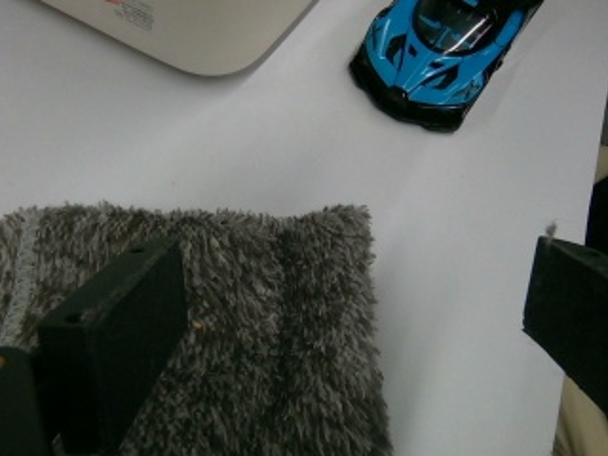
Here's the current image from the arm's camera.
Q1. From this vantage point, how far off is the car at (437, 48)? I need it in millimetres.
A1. Around 206 millimeters

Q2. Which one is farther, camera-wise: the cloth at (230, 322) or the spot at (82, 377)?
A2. The cloth at (230, 322)

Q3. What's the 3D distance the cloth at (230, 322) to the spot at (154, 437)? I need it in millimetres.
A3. Around 38 millimeters

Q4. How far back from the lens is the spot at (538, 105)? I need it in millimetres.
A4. Around 230 millimeters

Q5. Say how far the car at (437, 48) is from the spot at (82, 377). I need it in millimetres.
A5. Around 209 millimeters

